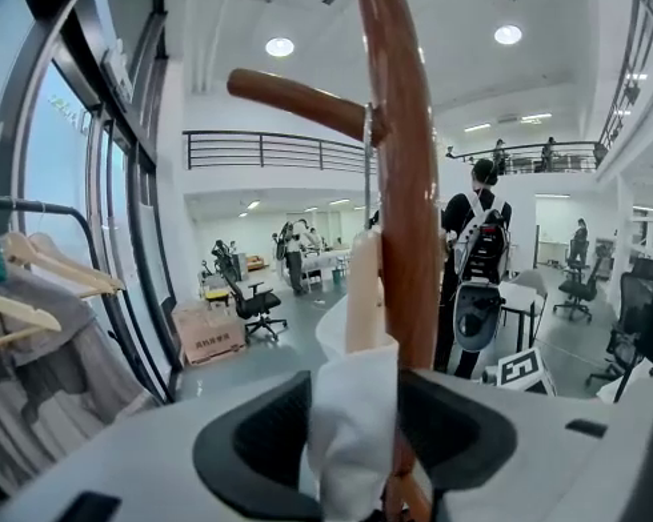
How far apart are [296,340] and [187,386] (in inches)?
55.44

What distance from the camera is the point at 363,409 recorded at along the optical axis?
2.61 inches

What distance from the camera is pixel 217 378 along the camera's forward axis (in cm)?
184.6

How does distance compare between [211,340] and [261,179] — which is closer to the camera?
[211,340]

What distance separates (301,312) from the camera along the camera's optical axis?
3532 millimetres

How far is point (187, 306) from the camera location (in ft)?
7.304

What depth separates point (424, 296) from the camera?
98 millimetres

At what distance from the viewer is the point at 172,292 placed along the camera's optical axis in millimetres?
2636

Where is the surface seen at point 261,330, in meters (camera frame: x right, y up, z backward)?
(-0.988, -1.034, -2.903)

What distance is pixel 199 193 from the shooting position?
365.5 centimetres

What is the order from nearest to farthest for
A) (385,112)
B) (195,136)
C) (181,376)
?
1. (385,112)
2. (181,376)
3. (195,136)

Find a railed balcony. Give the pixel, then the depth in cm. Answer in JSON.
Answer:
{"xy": [271, 149], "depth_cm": 435.1}

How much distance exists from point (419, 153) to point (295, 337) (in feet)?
9.294

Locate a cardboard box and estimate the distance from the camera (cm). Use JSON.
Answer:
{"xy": [207, 333], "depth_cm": 213.4}

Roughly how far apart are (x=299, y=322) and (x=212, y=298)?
1.456 metres

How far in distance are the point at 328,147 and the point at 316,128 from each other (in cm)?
58.3

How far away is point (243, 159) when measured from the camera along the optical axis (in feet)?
13.395

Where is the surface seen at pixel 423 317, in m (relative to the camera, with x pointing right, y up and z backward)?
(0.051, -0.030, -0.097)

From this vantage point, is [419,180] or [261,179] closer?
[419,180]
